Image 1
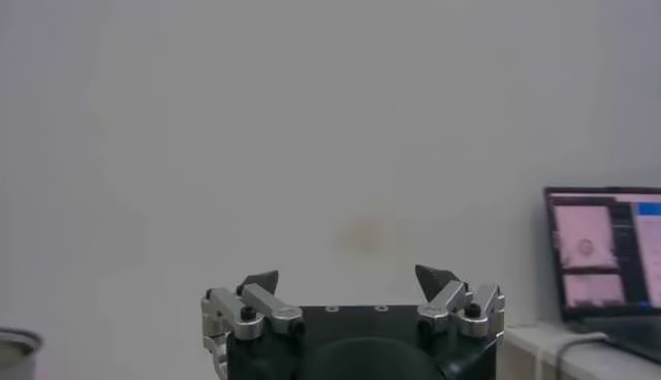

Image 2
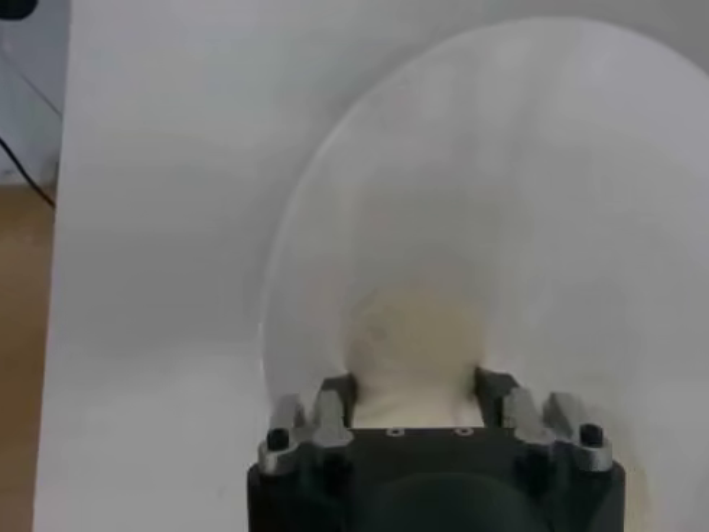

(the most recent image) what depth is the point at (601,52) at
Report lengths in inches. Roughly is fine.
10 in
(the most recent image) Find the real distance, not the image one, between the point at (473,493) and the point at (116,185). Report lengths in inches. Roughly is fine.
8 in
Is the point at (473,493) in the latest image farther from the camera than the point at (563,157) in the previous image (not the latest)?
no
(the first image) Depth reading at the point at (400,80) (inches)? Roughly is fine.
28 in
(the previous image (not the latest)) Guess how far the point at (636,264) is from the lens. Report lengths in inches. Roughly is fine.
26 in
